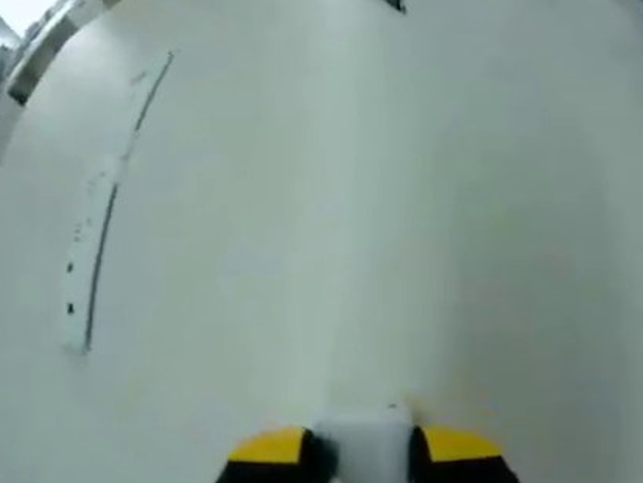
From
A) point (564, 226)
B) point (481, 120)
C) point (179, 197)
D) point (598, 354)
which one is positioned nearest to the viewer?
point (598, 354)

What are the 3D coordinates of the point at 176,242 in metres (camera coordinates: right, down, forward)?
(-0.090, -0.001, 0.189)

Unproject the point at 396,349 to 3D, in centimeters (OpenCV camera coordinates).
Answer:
(3.3, 4.8, 13.7)

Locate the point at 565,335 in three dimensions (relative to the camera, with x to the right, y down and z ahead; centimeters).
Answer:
(11.3, 4.1, 11.7)

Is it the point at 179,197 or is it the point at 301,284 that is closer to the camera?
the point at 301,284

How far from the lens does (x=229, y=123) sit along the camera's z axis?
21.1 centimetres

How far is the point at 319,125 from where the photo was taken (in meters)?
0.189

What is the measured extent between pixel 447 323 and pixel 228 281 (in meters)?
0.113

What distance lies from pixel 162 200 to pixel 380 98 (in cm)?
15.5

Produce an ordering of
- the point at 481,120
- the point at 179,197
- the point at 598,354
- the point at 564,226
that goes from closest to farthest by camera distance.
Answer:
the point at 598,354
the point at 564,226
the point at 481,120
the point at 179,197

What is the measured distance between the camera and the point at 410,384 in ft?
0.427

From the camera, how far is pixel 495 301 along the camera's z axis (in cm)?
13.2

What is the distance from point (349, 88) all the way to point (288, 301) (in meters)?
0.137

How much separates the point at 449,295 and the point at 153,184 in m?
0.206

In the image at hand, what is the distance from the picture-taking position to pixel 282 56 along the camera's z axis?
0.224 meters

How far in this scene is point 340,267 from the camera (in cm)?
15.7

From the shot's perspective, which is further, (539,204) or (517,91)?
(517,91)

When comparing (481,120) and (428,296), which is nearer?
(428,296)

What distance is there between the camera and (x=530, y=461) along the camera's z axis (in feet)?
0.332

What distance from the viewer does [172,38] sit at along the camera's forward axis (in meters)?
0.300

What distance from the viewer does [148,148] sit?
230 millimetres

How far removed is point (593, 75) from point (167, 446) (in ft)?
1.251

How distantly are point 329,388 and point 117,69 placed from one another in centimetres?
44.0
